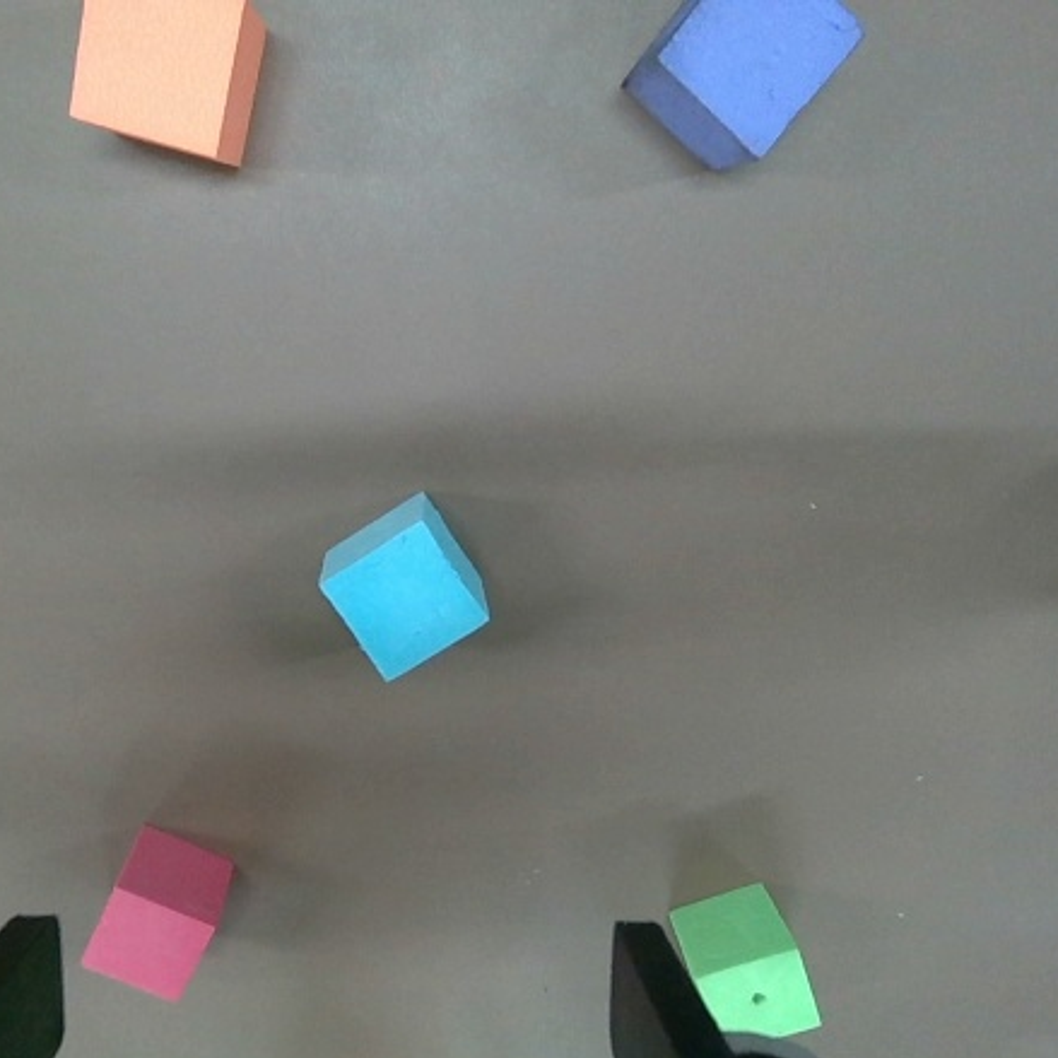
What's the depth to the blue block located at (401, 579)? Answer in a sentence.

The depth of the blue block located at (401, 579) is 43.5 cm.

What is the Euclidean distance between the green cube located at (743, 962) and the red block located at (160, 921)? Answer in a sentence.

distance from the green cube located at (743, 962) to the red block located at (160, 921) is roughly 32.3 cm

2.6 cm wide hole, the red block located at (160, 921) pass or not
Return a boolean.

False

